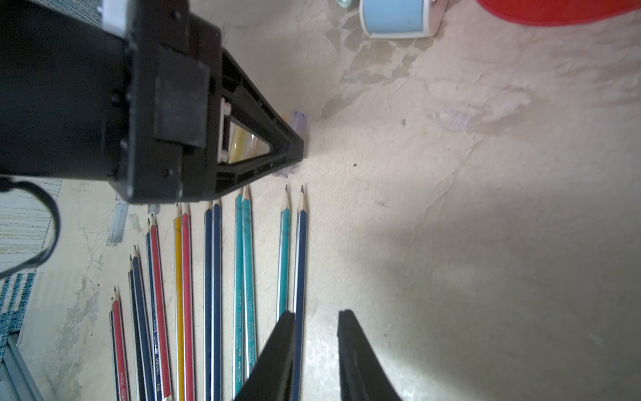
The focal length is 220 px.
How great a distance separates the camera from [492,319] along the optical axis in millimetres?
108

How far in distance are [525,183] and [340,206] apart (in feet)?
0.319

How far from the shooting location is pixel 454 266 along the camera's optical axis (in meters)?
0.118

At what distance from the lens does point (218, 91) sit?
0.331 ft

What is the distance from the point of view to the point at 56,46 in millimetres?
73

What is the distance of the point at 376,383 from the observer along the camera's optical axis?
0.198 feet

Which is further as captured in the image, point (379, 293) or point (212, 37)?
point (379, 293)

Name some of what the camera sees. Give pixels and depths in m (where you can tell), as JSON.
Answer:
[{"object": "clear purple protective cover", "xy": [298, 120]}, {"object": "outermost navy pencil", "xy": [301, 250], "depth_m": 0.160}]

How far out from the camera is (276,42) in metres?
0.212

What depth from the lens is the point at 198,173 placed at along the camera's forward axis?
0.325 feet

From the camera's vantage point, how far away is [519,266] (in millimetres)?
107

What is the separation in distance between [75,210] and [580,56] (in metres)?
0.608

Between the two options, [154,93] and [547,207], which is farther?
[547,207]

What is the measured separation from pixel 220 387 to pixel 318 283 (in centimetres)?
11.5

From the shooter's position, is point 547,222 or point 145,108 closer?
point 145,108

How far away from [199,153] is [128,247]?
0.267 m

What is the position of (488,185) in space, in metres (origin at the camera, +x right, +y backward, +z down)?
(0.090, -0.117, -0.007)

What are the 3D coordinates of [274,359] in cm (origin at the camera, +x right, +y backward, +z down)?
(-1.3, -6.8, 4.5)
